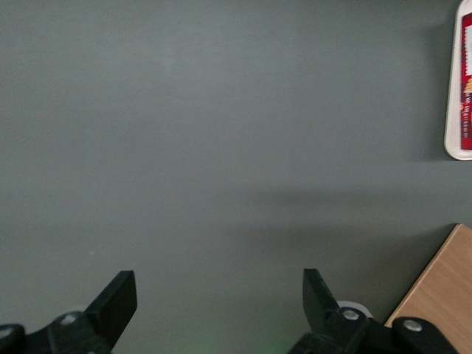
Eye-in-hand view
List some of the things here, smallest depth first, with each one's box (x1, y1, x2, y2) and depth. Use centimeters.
white tray: [445, 0, 472, 160]; 49.0 cm
brown wooden box: [386, 224, 472, 354]; 50.1 cm

